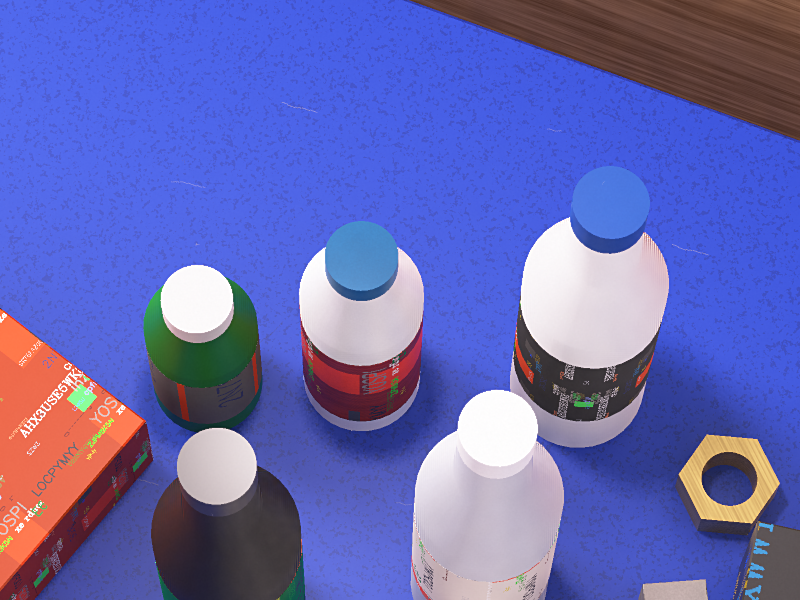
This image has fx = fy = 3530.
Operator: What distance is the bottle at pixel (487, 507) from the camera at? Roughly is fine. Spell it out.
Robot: One hundred thirty-eight centimetres.
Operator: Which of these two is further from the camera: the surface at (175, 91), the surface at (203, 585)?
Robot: The surface at (175, 91).
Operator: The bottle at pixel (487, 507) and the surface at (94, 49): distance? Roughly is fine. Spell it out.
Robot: Thirty-six centimetres.
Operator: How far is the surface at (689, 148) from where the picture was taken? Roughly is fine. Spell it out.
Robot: One hundred sixty-one centimetres.
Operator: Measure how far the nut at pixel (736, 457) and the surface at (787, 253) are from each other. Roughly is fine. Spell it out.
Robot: Eleven centimetres.
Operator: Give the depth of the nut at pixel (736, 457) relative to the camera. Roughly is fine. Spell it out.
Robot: One hundred fifty-five centimetres.
